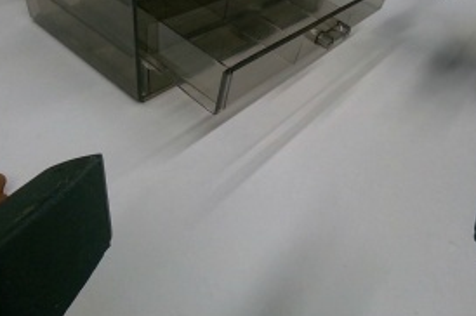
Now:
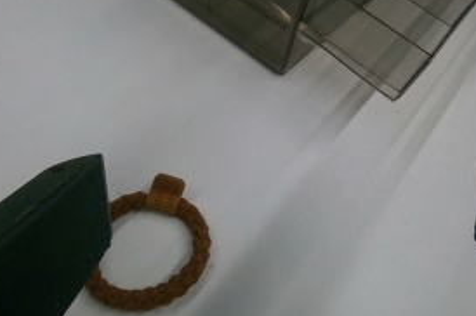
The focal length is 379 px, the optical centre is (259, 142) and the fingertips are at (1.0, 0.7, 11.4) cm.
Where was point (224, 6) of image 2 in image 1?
[103, 50]
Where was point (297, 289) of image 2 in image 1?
[98, 279]
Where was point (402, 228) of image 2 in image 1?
[221, 232]
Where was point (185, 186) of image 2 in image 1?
[6, 181]
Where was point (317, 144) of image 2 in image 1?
[159, 158]
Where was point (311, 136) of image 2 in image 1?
[156, 151]
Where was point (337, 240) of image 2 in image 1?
[152, 239]
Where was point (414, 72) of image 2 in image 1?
[219, 83]
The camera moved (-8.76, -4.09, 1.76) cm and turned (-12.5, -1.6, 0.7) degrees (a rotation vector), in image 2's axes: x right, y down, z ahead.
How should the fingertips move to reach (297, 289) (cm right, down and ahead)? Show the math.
Match in image 1: (98, 279)
Lens distortion: small
Without the rotation = (98, 279) rotated by (12.5, 1.6, -0.7) degrees = (119, 192)
Parallax in x = 119 - 297 = -178 px
Pixels from centre = 119 - 259 = -140 px
Depth = (focal length × move right - pixels from centre × move ahead) / parallax = (379 × (-8.76) - (-140) × 1.76) / (-178) = (-3320.04 - (-246.4)) / (-178) = -3073.64 / (-178) = 17.3 cm
Right of the camera = (x - centre x) × depth / focal length = (297 - 259) × 17.3 / 379 = 1.7 cm
Down from the camera = (y - centre y) × depth / focal length = (289 - 142) × 17.3 / 379 = 6.7 cm
Offset = (right, down, depth) - fingertips = (1.7, 6.7, 17.3) - (1.0, 0.7, 11.4) = (0.7, 6.0, 5.9) cm
Between the fingers? no
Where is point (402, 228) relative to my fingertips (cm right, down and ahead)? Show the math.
Match in image 1: (221, 232)
Lens distortion: small
Without the rotation = (221, 232) rotated by (12.5, 1.6, -0.7) degrees = (233, 148)
Parallax in x = 233 - 402 = -169 px
Pixels from centre = 233 - 259 = -26 px
Depth = (focal length × move right - pixels from centre × move ahead) / parallax = (379 × (-8.76) - (-26) × 1.76) / (-169) = (-3320.04 - (-45.76)) / (-169) = -3274.28 / (-169) = 19.4 cm
Right of the camera = (x - centre x) × depth / focal length = (402 - 259) × 19.4 / 379 = 7.3 cm
Down from the camera = (y - centre y) × depth / focal length = (228 - 142) × 19.4 / 379 = 4.4 cm
Offset = (right, down, depth) - fingertips = (7.3, 4.4, 19.4) - (1.0, 0.7, 11.4) = (6.3, 3.7, 8.0) cm
Between the fingers? no
